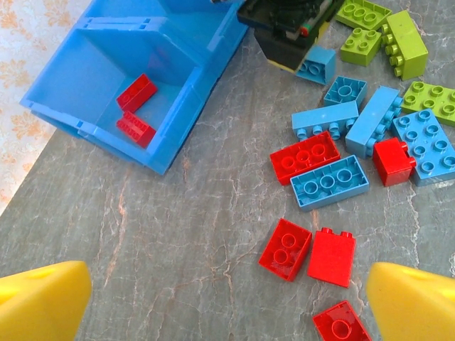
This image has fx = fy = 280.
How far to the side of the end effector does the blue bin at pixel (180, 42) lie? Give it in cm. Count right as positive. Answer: -5.7
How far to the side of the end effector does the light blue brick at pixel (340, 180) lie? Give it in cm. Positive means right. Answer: 10.3
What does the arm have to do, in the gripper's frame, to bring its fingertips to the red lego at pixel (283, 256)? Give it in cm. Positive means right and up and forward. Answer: [5.2, -11.1, 12.9]
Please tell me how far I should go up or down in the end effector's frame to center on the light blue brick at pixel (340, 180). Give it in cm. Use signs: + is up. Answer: -4.8
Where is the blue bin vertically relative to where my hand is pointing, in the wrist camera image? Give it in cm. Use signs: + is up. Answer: 6.5
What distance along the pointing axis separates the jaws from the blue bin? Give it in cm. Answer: 29.7
